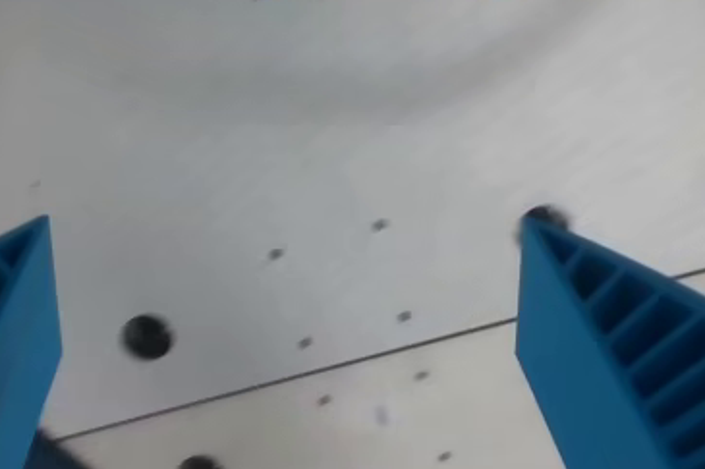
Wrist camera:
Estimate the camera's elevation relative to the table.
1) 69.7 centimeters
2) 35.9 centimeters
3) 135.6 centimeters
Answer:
2
